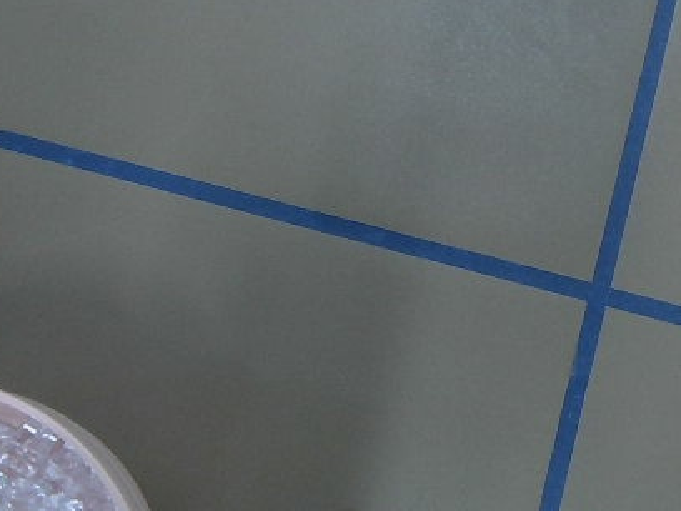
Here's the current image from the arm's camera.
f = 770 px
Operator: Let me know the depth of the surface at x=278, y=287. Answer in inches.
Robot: 16.2 inches.
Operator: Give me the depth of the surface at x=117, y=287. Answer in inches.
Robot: 16.4 inches.
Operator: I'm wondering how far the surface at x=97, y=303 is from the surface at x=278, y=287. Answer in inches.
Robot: 3.7 inches.
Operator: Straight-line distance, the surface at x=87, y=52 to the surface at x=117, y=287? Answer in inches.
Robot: 5.2 inches.
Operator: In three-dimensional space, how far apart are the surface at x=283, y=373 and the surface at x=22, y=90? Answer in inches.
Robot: 8.3 inches.
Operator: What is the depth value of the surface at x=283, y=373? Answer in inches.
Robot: 15.9 inches.
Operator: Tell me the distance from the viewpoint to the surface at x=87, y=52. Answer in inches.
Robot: 17.1 inches.
